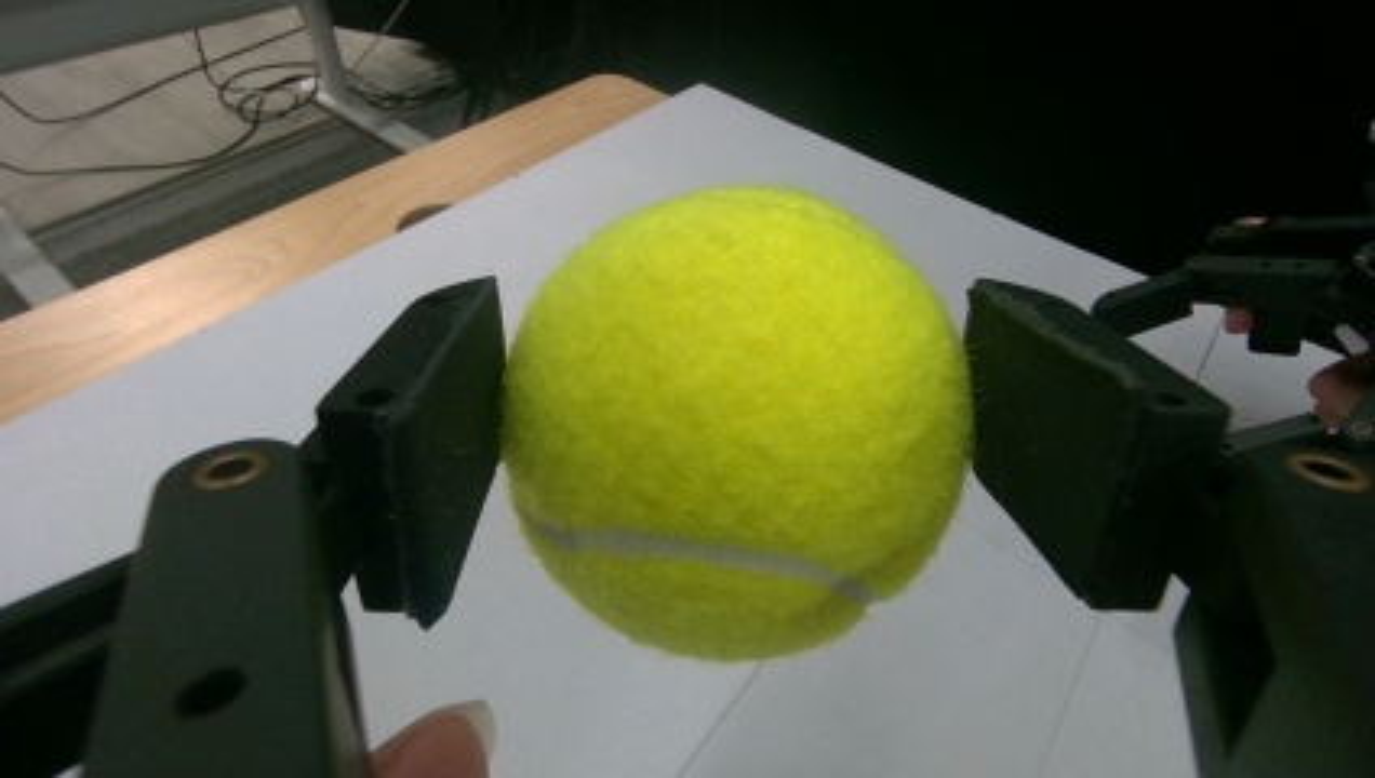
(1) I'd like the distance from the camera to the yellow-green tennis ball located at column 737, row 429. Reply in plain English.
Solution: Looking through the camera, the yellow-green tennis ball located at column 737, row 429 is about 6.8 cm away.
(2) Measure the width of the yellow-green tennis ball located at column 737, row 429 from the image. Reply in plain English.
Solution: The span of the yellow-green tennis ball located at column 737, row 429 from edge to edge is 5.5 cm.
